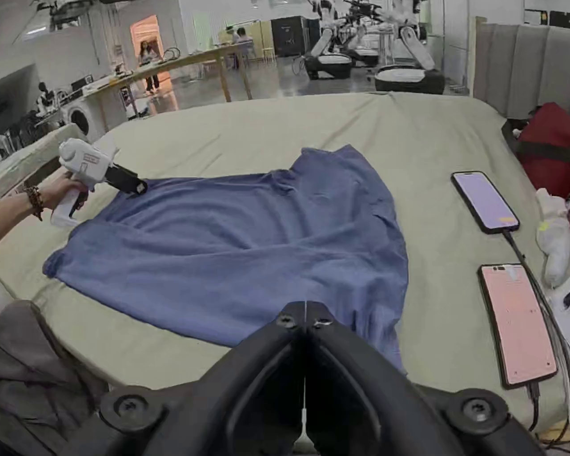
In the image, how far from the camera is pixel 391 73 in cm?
194.2

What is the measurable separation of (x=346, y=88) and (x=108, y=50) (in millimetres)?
7150

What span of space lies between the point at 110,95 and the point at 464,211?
335.2cm

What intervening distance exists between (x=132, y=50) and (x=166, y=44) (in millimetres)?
1271

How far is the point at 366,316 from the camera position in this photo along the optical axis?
0.248m

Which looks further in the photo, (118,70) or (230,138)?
(118,70)

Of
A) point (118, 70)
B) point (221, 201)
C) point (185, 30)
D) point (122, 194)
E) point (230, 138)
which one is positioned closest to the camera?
point (221, 201)

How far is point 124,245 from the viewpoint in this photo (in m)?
0.398

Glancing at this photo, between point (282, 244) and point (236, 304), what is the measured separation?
0.349 feet

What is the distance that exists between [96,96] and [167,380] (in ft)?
9.795

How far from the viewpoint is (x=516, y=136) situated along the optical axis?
0.427 m

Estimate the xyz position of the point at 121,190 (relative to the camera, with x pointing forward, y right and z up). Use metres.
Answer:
(0.508, -0.382, 0.075)

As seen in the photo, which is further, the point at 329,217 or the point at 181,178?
the point at 181,178

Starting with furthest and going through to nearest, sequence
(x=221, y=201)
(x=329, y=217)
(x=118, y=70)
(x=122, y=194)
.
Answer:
(x=118, y=70) → (x=122, y=194) → (x=221, y=201) → (x=329, y=217)

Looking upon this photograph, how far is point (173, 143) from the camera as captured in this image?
780mm

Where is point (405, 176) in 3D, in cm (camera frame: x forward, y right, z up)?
(43.6, 22.9, 9.4)

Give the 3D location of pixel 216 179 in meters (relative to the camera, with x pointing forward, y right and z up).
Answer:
(0.525, -0.149, 0.103)

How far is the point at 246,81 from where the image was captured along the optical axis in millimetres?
2299

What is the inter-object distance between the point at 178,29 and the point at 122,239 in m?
7.540

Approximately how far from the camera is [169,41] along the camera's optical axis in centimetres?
528.7

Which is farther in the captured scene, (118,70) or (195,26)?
(195,26)

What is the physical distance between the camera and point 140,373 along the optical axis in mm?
238

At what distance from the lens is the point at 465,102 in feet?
2.357
